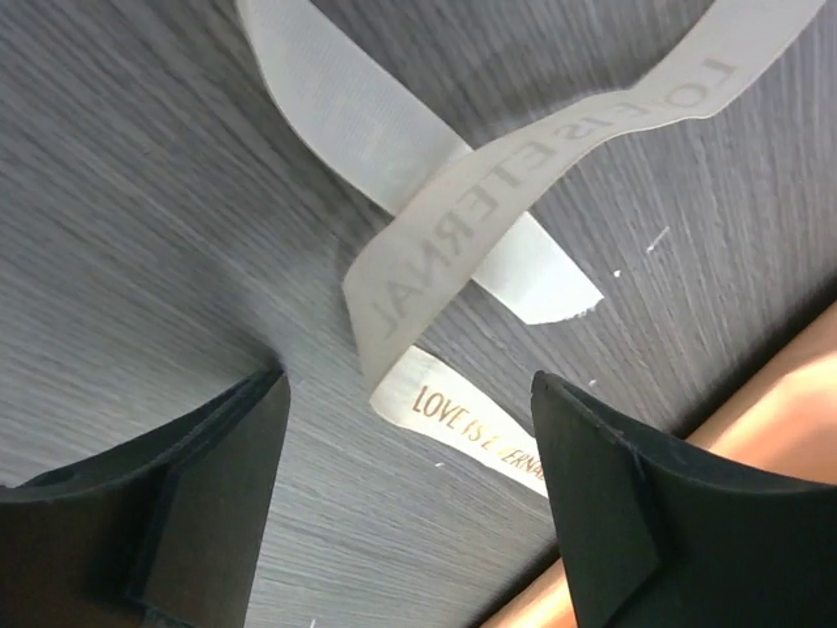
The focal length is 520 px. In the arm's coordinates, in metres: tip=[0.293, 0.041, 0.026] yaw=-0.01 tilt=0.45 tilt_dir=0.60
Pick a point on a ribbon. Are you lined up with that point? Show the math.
Ribbon: pixel (445, 249)
Where the gripper would land: (390, 348)
Offset right in the image ≈ 0.007 m
Offset up in the image ≈ 0.046 m
Image right, in the arm's axes = (cos(yaw), sin(yaw)) = (cos(-0.01), sin(-0.01)) = (1.000, -0.010)
Image up, in the arm's axes = (-sin(yaw), cos(yaw)) = (0.010, 1.000)
Move = offset right × image right + offset up × image up = 0.007 × (1.000, -0.010) + 0.046 × (0.010, 1.000) = (0.007, 0.046) m
New position = tip + move = (0.293, 0.041) + (0.007, 0.046) = (0.300, 0.087) m
Length of the move = √(0.007² + 0.046²) = 0.047 m
Lined up (within 0.02 m)? 0.047 ≥ 0.02, so no
